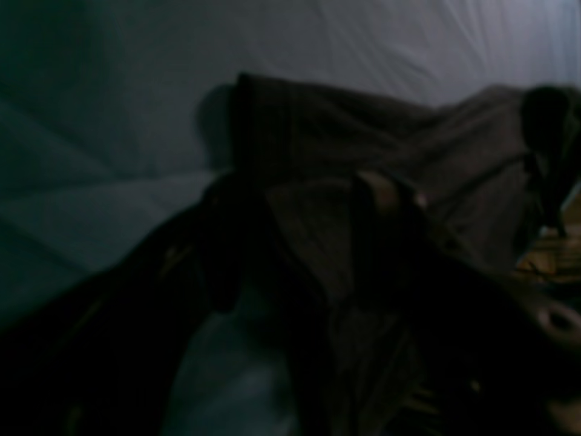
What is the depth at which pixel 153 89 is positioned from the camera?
0.141 meters

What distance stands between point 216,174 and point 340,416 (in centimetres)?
13.8

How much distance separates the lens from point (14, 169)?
11.2 cm

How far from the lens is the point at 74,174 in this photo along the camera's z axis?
0.399 ft

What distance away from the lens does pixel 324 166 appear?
19.6 cm

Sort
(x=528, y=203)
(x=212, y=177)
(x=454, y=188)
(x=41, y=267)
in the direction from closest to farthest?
(x=41, y=267)
(x=212, y=177)
(x=454, y=188)
(x=528, y=203)

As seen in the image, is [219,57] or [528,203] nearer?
[219,57]

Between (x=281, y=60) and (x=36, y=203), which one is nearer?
(x=36, y=203)

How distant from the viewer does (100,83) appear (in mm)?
130

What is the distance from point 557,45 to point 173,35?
2.461 ft

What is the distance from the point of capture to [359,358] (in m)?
0.183

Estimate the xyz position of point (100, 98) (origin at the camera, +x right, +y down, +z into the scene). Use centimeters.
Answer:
(-7.2, -4.5, 12.9)

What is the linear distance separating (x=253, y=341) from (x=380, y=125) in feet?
0.547

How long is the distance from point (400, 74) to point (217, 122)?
0.563 ft

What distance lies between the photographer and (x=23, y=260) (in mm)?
111

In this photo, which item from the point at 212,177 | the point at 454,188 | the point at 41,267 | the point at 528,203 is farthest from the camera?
the point at 528,203

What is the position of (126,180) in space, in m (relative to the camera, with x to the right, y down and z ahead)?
(-0.063, -0.015, 0.132)

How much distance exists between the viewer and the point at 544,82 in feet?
1.653

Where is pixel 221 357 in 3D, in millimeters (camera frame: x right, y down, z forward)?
(-30, 62, 147)

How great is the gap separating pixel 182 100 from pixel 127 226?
6.0cm

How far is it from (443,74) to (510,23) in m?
0.249

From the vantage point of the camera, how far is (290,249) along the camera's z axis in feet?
0.560

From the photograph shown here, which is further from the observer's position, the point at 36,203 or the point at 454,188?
the point at 454,188
